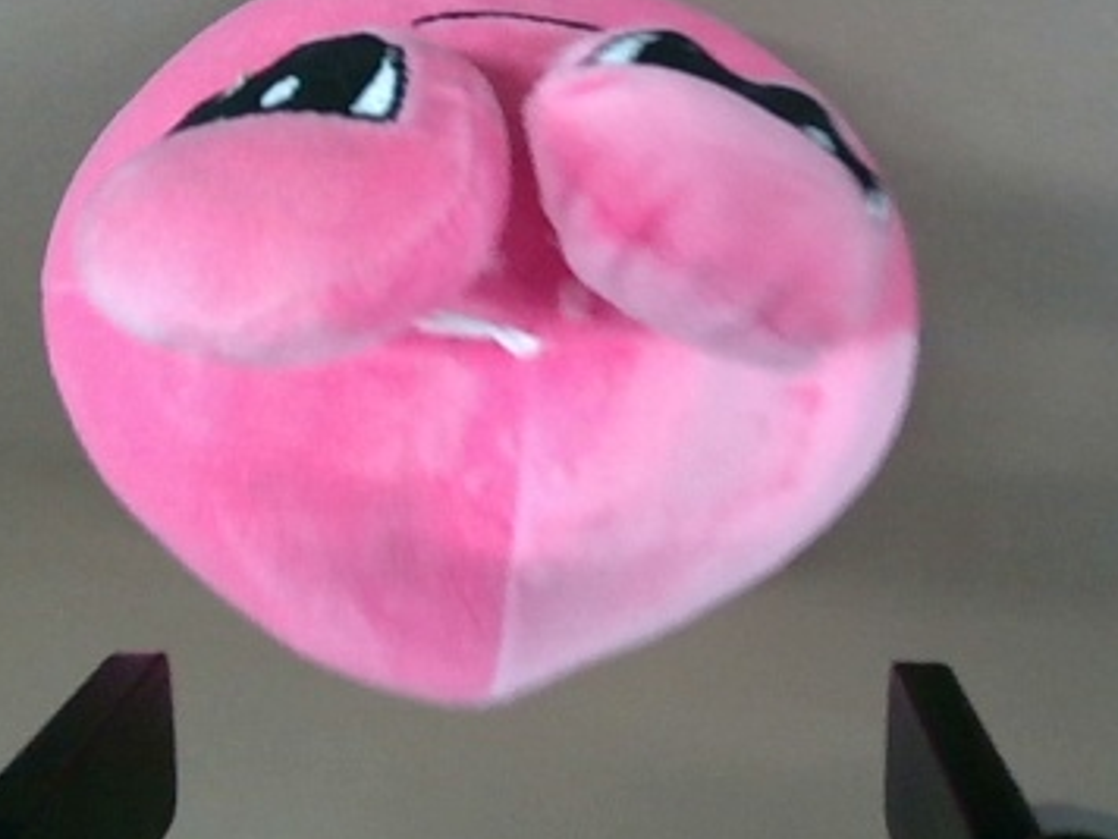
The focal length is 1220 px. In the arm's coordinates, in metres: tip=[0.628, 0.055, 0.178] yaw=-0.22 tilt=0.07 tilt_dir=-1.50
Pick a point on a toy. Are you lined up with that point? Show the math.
Toy: at (403, 400)
Going straight down, the gripper lands at: (552, 559)
Gap right in the picture ≈ -0.024 m
Gap up in the picture ≈ 0.028 m
Picture right, in the arm's axes = (cos(yaw), sin(yaw)) = (cos(-0.22), sin(-0.22)) = (0.976, -0.218)
Picture up, in the arm's axes = (-sin(yaw), cos(yaw)) = (0.218, 0.976)
Move = gap right × picture right + gap up × picture up = -0.024 × (0.976, -0.218) + 0.028 × (0.218, 0.976) = (-0.017, 0.033) m
Goal = tip + move = (0.628, 0.055) + (-0.017, 0.033) = (0.611, 0.088) m
Length of the move = √((-0.017)² + 0.033²) = 0.037 m
Lined up (within 0.02 m)? 0.037 ≥ 0.02, so no
